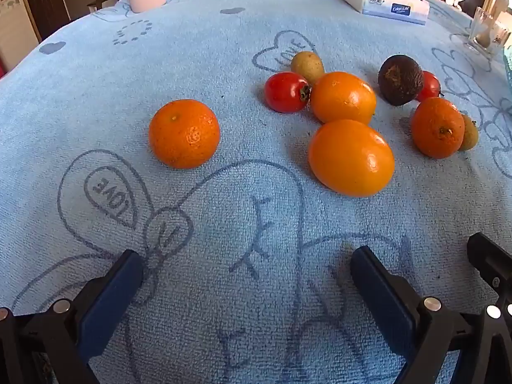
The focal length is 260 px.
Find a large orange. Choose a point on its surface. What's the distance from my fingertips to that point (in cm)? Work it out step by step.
Where the fingertips would meet: at (245, 244), depth: about 13.1 cm
Large orange: at (185, 133), depth: about 12.1 cm
Ahead = object depth - fingertip depth = 12.1 - 13.1 = -1.0 cm
Right of the fingertips: about -2.9 cm
Down from the fingertips: about -5.6 cm
Straight-line distance = sqrt(ahead^2 + right^2 + down^2) = sqrt((-1.0)^2 + (-2.9)^2 + (-5.6)^2) = 6.4 cm
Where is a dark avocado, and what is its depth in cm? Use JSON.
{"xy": [399, 76], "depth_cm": 15.2}
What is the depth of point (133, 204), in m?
0.13
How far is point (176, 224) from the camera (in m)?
0.12
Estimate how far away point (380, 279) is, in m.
0.08
